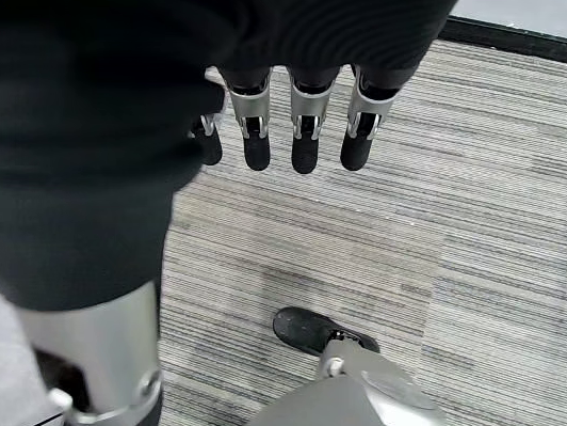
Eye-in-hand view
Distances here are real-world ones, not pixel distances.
d(the spot at pixel <229, 49>, the spot at pixel <85, 404>)	7 centimetres
the spot at pixel <467, 334> camera distance	57 centimetres
depth at the spot at pixel <428, 407>	28 centimetres
